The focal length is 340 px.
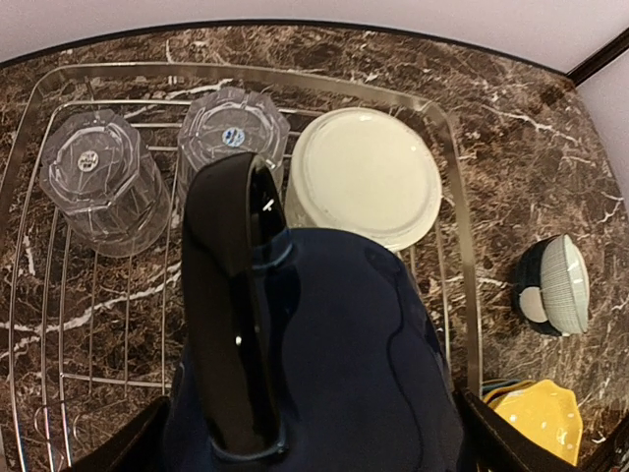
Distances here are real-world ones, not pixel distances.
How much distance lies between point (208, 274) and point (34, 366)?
29.3 centimetres

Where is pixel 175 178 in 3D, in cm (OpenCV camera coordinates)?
(-11.8, -5.3, 28.7)

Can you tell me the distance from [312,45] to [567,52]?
0.609m

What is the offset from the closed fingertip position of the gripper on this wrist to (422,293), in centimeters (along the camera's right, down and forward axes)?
(11.2, 0.2, 22.5)

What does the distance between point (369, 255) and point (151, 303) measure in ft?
0.735

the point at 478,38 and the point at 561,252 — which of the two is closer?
the point at 561,252

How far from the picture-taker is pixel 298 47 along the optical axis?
35.9cm

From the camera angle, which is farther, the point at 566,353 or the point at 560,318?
the point at 566,353

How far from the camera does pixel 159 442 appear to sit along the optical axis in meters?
0.067

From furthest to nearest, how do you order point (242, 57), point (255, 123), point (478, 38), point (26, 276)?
point (478, 38) > point (242, 57) > point (26, 276) > point (255, 123)

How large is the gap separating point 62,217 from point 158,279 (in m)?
0.113

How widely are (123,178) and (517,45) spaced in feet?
2.272

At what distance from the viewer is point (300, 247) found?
0.306 ft

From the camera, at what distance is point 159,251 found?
268mm

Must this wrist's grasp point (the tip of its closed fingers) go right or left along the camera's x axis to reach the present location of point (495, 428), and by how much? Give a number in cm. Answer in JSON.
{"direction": "right", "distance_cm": 4.2}

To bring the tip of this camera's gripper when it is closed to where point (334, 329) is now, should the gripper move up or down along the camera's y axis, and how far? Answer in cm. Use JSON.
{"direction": "up", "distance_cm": 3.4}

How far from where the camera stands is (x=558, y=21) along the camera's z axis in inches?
16.33

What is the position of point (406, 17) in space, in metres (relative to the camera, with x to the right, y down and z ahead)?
(0.150, -0.330, 0.418)

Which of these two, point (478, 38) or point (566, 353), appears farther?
point (478, 38)

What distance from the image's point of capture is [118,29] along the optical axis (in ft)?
1.055

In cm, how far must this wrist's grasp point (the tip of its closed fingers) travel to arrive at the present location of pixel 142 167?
16.2

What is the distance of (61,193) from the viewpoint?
0.509 feet

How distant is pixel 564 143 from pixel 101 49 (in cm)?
71.7

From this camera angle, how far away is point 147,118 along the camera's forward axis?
0.965 ft

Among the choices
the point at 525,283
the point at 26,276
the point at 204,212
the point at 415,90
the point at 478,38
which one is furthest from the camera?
the point at 478,38

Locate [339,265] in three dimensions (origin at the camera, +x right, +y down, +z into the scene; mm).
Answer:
(9, 7, 89)

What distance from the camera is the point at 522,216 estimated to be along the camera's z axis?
381mm
